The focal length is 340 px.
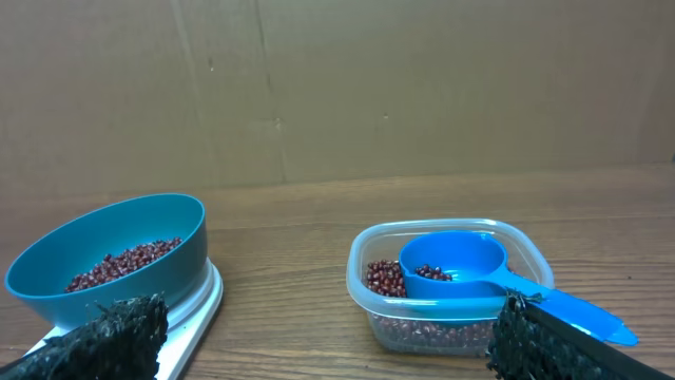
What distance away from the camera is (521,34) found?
51.4cm

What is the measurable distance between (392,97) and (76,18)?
0.556 metres

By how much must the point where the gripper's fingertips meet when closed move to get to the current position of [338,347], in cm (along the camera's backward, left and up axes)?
(-21.2, -0.3, -10.8)

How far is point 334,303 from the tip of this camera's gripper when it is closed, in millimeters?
277

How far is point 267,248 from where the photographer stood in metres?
0.463

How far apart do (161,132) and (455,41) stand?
1.786ft

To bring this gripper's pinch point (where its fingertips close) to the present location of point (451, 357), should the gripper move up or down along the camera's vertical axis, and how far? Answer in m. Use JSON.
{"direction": "down", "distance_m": 0.107}

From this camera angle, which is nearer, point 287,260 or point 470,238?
point 470,238

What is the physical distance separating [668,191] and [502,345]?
1.901ft

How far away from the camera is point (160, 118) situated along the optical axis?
0.638 m

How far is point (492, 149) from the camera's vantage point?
59.2cm

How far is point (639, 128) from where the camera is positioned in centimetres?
55.1

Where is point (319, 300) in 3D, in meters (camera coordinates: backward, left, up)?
(-0.364, 0.017, -0.119)

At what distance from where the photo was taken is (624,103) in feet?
1.765

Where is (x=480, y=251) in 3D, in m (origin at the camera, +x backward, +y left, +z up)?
(-0.312, -0.133, -0.058)

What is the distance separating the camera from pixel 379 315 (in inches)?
10.12

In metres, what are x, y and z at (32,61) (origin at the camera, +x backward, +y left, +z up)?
(-0.619, 0.552, 0.231)

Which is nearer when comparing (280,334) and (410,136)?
(280,334)

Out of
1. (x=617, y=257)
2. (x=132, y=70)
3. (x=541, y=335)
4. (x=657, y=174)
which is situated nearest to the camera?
(x=541, y=335)

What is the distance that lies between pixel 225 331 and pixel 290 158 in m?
0.363

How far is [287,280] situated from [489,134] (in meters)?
0.418

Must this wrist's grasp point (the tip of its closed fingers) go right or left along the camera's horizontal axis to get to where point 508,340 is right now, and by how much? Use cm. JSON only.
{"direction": "right", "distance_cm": 4.6}

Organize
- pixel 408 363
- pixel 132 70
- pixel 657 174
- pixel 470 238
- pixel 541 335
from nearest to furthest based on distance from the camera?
pixel 541 335 → pixel 408 363 → pixel 470 238 → pixel 657 174 → pixel 132 70

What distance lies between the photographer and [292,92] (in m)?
0.591

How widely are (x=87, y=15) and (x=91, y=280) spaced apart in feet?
1.579

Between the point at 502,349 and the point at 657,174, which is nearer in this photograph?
the point at 502,349

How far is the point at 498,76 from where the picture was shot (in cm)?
54.3
